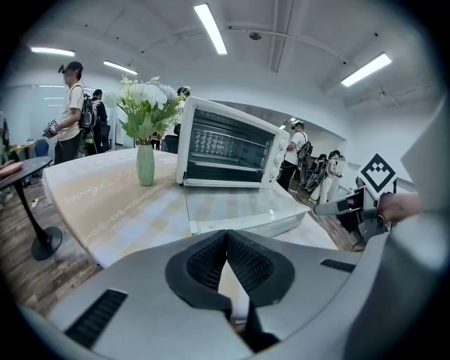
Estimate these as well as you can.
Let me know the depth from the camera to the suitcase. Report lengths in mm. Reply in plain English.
I can't tell, because I don't see any suitcase.
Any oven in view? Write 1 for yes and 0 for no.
1
